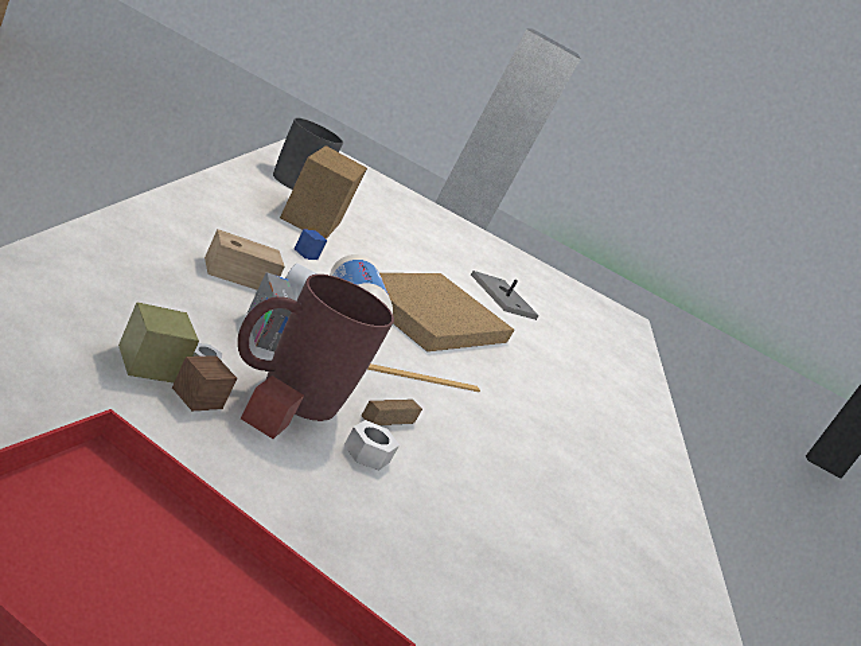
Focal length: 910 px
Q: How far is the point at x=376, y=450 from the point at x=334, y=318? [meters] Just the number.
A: 0.12
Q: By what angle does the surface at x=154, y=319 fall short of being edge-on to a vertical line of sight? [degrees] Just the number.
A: 90
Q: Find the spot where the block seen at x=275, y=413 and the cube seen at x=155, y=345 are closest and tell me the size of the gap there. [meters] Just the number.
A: 0.06
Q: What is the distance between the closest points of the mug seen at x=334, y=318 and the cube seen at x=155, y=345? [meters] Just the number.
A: 0.04
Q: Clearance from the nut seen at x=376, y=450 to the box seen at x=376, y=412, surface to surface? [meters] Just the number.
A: 0.03
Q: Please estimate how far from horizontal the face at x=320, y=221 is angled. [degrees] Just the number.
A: 90
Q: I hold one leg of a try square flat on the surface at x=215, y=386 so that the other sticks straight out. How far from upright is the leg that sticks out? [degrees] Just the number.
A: 89
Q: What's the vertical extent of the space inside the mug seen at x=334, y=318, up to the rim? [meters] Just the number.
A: 0.10
